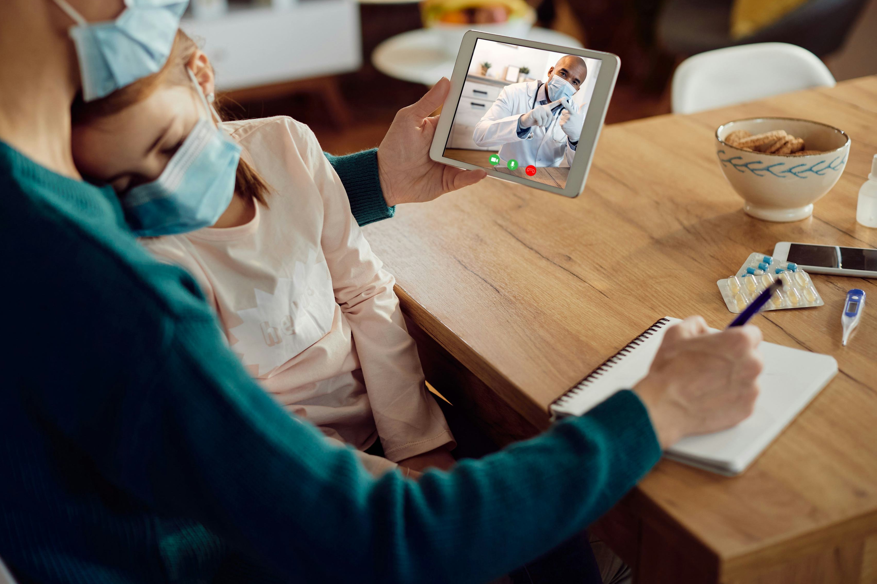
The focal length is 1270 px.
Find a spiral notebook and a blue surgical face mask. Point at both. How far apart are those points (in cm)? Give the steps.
Spiral notebook: at (725, 444), depth ≈ 116.8 cm
Blue surgical face mask: at (187, 184), depth ≈ 119.6 cm
Gap across the image ≈ 55.5 cm
Depth gap = 119.6 − 116.8 = 2.8 cm
Straight-line distance = √(gap across the image² + depth gap²) = √(55.5² + 2.8²) = 55.6 cm
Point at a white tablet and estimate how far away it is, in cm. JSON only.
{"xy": [526, 111], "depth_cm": 142.6}
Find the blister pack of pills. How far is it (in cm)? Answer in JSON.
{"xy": [764, 278], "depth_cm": 141.3}
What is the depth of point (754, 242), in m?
1.52
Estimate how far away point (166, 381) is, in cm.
106.5
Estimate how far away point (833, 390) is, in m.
1.25
